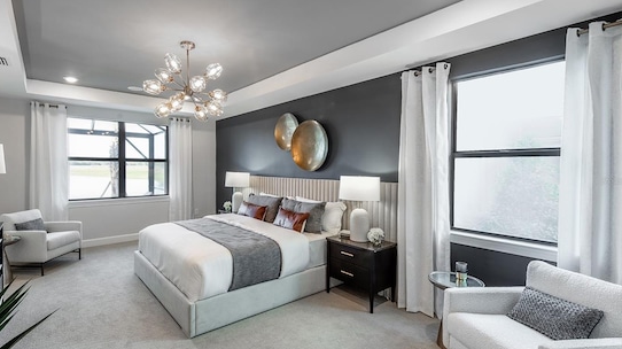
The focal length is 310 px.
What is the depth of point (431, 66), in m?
3.15
